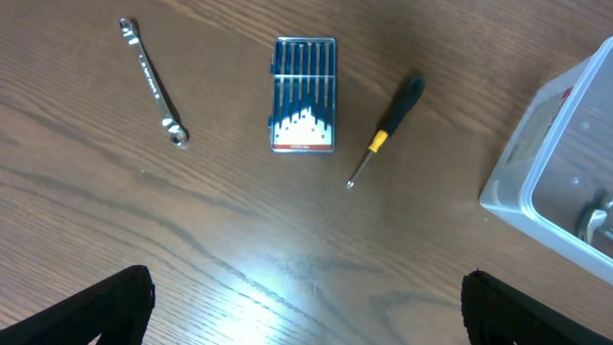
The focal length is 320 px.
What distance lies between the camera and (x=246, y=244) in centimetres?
35.5

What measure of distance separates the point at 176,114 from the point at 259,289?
0.222 meters

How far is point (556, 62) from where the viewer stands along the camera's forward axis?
0.368 meters

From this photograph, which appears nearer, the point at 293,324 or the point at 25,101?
the point at 293,324

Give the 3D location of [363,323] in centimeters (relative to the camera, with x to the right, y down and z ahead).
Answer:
(6.2, 16.6, 34.5)

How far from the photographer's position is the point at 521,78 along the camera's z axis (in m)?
0.368

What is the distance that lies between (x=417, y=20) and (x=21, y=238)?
0.527 m

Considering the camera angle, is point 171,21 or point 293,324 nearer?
point 293,324

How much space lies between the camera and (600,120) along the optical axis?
14.09 inches

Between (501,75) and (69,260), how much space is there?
1.772 ft

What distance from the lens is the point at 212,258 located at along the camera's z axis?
0.354 metres

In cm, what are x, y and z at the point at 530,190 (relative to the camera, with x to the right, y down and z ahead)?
(18.3, 1.4, 25.6)

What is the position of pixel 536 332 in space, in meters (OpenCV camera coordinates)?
(0.047, 0.033, 0.064)

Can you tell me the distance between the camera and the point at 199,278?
35.2cm

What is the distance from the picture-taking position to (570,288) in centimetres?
34.3

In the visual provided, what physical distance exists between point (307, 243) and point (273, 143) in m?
0.119

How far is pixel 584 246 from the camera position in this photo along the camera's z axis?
24.6cm

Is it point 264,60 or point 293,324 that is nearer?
point 293,324

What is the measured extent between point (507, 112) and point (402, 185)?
15.1cm

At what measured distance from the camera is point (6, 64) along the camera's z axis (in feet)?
1.247

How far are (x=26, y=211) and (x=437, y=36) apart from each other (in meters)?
0.520
